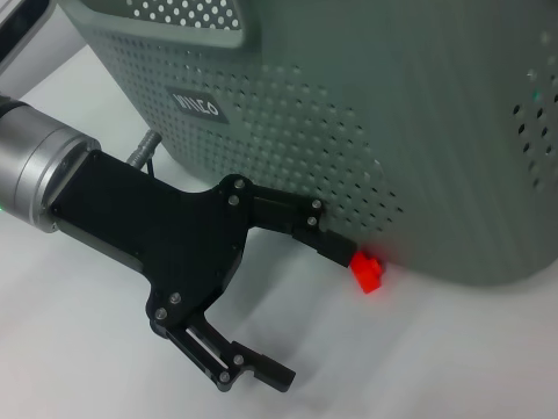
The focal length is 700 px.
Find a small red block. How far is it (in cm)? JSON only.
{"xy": [368, 271], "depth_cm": 37.3}
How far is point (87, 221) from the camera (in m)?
0.342
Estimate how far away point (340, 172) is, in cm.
33.1
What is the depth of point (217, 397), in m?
0.375
